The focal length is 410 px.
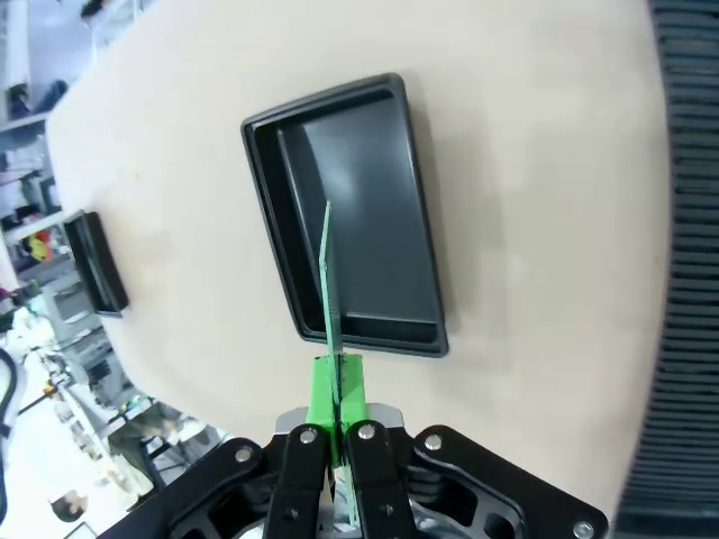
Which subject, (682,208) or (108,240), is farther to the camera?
(108,240)

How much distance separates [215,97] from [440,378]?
31.8 cm

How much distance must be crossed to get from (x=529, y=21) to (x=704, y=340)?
215 mm

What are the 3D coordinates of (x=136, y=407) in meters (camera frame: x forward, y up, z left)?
(2.239, -0.808, 1.432)

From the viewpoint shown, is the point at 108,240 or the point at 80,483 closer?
the point at 108,240

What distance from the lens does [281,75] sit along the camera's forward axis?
287 millimetres

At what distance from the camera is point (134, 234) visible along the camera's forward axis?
1.654 ft

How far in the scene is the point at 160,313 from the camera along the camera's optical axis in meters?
0.55

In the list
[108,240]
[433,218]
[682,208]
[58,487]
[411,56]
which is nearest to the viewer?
[682,208]

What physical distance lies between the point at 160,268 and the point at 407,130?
1.337ft

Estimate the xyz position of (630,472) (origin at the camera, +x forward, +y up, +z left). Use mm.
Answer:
(236, -145, -204)

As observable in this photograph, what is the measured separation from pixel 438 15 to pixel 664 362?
0.26 meters

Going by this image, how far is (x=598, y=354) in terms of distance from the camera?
0.24 metres

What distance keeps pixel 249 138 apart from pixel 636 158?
0.871 feet

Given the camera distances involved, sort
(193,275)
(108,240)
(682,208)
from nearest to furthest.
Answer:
(682,208) → (193,275) → (108,240)

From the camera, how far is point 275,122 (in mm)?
283

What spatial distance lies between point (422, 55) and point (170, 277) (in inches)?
16.25

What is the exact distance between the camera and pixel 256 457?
9.3cm

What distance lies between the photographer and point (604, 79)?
0.587 ft

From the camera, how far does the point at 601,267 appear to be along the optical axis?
22.2 centimetres

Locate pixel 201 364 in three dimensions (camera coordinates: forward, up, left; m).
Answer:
(0.537, -0.119, 0.225)

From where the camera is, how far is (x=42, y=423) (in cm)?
175.7
